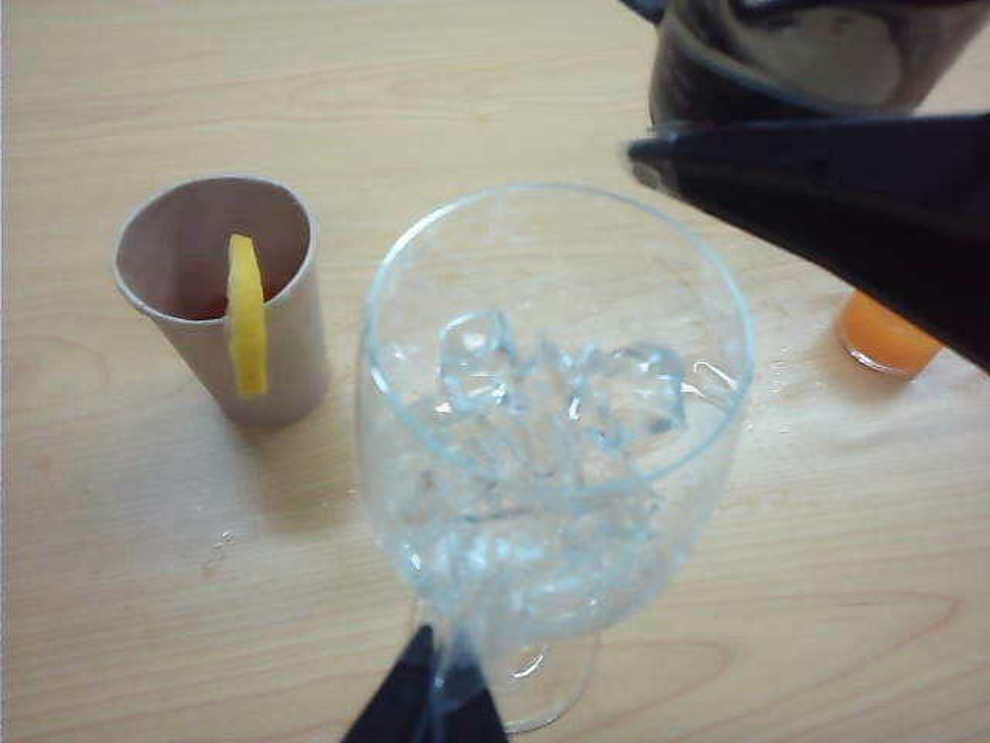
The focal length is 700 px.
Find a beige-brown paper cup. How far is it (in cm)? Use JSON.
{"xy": [170, 256], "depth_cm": 29.2}
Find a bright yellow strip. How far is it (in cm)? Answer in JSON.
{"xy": [245, 297], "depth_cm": 21.7}
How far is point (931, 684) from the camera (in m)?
0.276
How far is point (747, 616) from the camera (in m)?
0.288
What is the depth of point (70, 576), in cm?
28.4
